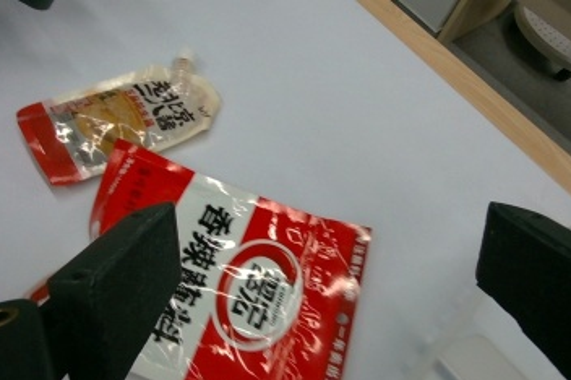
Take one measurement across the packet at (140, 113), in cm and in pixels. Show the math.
Actual size ~ 16.0 cm
Opposite edges: (30, 150), (214, 89)
Size in the image = sqrt((214 - 30)**2 + (150 - 89)**2) = 194 px
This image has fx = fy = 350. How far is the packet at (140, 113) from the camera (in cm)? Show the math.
Depth = focal length * actual size / size in the image = 350 * 16.0 / 194 = 28.9 cm
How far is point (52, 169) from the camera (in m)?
0.268
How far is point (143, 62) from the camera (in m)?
0.356
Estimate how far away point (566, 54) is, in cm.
151.9
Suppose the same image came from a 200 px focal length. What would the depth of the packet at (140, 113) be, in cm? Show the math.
Depth = focal length * actual size / size in the image = 200 * 16.0 / 194 = 16.5 cm
